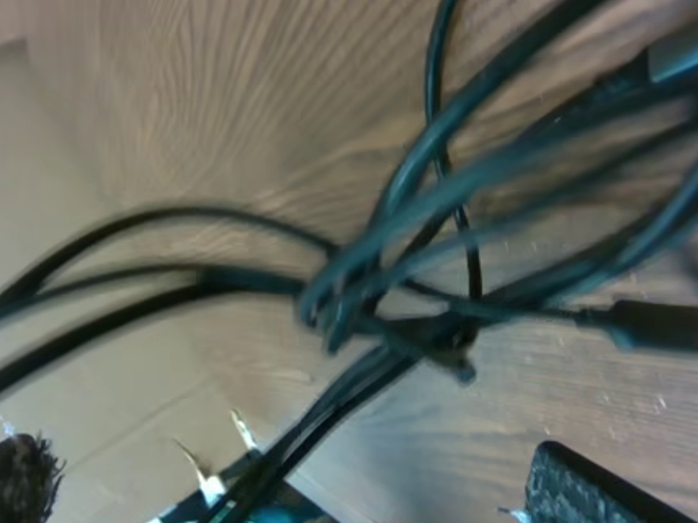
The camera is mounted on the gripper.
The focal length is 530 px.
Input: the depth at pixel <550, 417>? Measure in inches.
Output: 9.9in or so.
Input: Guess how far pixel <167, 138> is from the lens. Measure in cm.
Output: It's roughly 46.2cm from the lens.
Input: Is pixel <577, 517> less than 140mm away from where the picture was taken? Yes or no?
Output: Yes.
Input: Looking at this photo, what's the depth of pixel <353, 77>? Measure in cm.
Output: About 23.6cm.
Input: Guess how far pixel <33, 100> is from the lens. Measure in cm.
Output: Close to 81.9cm.
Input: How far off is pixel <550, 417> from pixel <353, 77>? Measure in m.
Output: Somewhere around 0.177m.
